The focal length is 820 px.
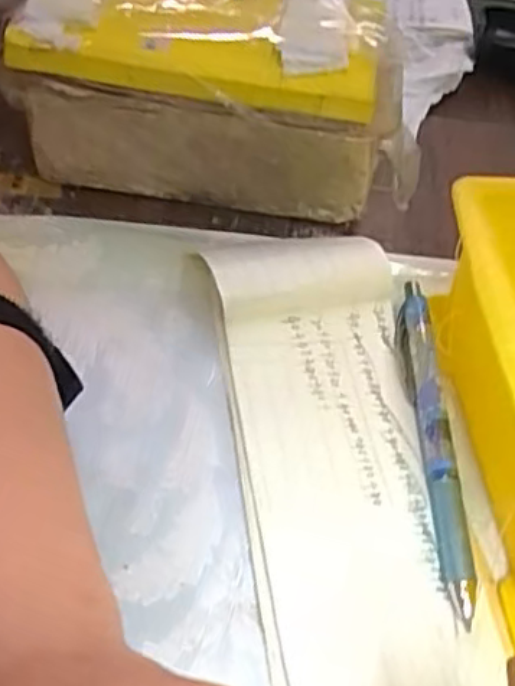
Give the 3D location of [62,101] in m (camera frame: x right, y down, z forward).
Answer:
(-0.088, -0.109, 0.361)

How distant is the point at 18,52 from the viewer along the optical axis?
1.090 ft

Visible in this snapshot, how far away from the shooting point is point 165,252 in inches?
14.98

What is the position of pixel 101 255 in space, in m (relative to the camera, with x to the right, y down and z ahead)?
(-0.073, -0.041, 0.376)

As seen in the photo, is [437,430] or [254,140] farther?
[254,140]

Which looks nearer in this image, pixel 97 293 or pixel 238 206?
pixel 97 293

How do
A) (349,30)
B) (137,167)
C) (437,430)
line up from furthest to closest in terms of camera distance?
(137,167) → (349,30) → (437,430)

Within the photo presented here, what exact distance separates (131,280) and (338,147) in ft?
0.360

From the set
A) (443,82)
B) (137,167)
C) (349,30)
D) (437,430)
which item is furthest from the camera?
(443,82)

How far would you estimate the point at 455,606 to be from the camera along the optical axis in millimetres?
279

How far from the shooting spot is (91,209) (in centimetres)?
39.5

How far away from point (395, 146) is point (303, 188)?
0.163ft

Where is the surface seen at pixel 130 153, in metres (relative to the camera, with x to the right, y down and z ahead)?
(-0.060, -0.090, 0.381)

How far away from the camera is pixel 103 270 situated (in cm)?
37.0

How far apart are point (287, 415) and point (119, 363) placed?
0.073 meters

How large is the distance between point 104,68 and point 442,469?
20.8 centimetres

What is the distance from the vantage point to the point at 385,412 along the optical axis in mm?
330

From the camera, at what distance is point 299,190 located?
38.8 centimetres

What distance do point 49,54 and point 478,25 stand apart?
1.002 ft

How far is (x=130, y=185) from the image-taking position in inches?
15.55

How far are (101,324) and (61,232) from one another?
6.1 centimetres

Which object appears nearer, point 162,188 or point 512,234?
point 512,234

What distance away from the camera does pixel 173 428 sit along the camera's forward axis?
1.038ft
